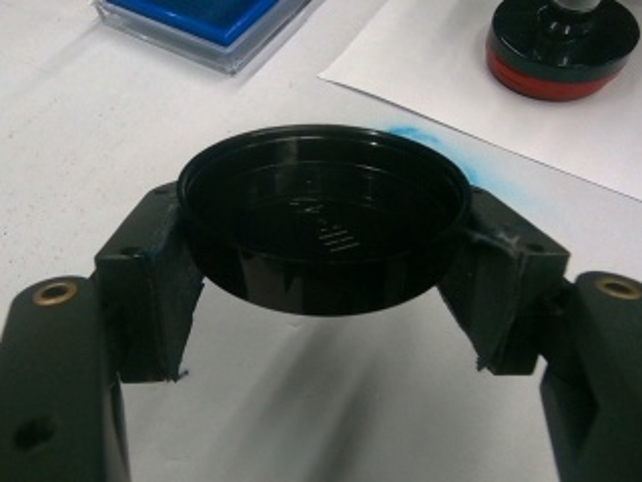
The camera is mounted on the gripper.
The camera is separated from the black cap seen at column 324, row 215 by 9.5 centimeters.
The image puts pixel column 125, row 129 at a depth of 17.9 centimeters.
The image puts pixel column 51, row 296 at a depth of 6.5 centimeters.
